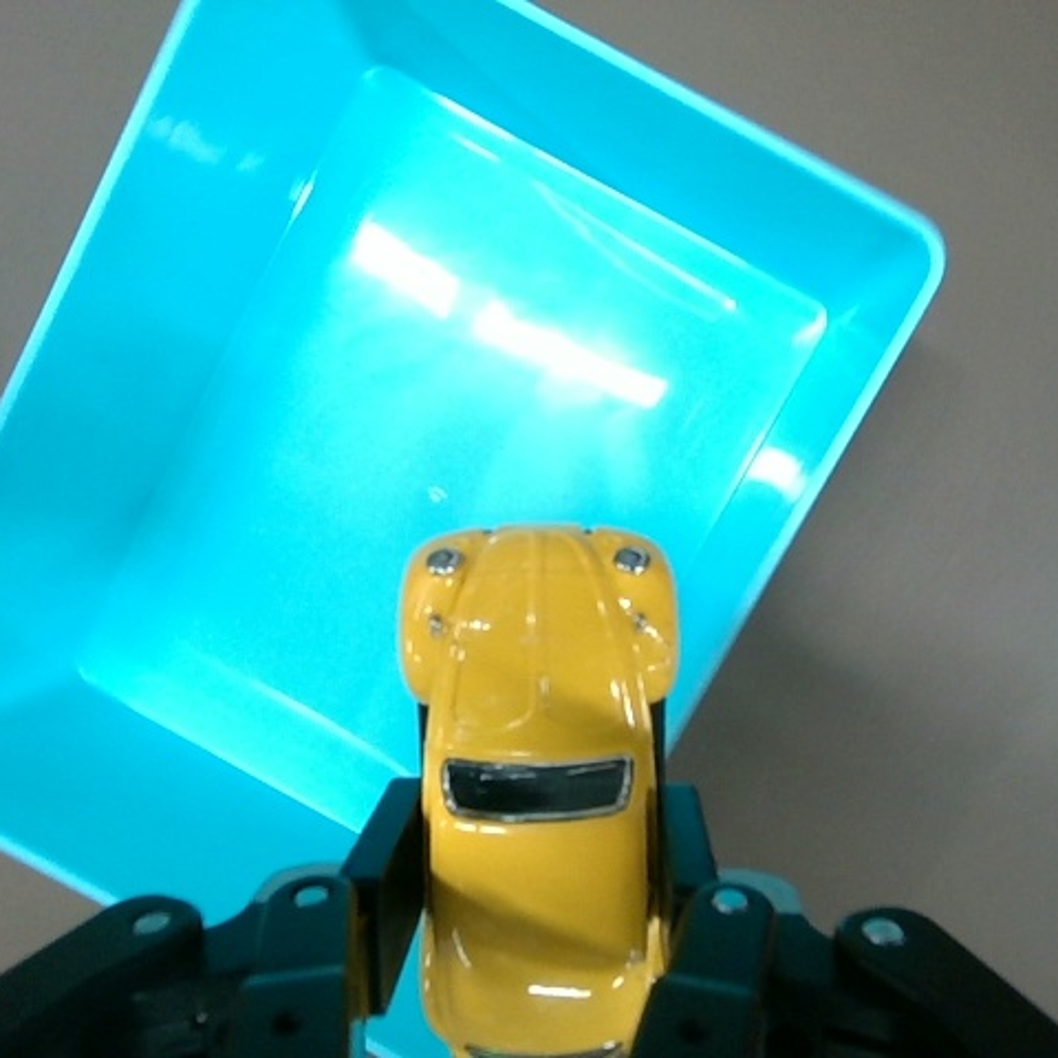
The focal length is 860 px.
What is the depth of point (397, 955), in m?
0.143
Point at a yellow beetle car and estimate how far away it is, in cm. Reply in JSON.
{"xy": [536, 627], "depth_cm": 14.2}
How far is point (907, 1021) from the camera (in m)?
0.097
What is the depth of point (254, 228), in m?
0.347
